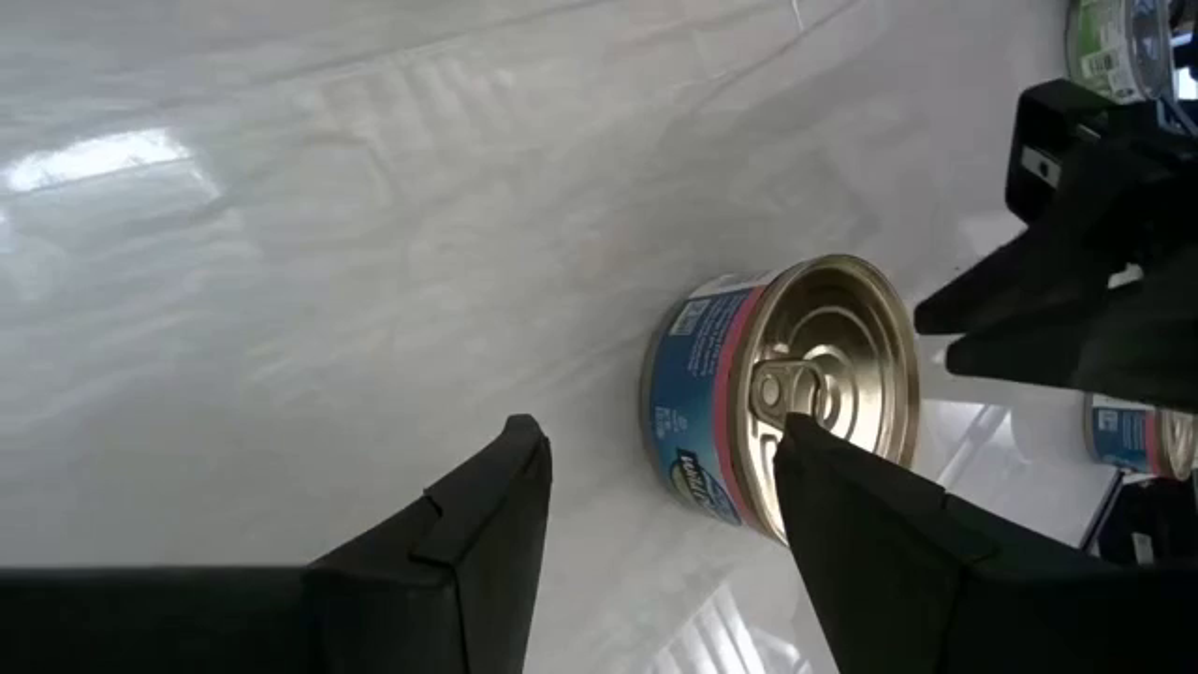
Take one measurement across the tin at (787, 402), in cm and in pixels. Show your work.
Real size ≈ 8.8 cm
Edge pixels: (642, 430), (916, 378)
Apparent size = sqrt((916 - 642)^2 + (430 - 378)^2) = 279 px
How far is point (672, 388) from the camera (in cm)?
17.3
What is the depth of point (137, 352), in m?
0.112
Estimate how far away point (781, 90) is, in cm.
22.4
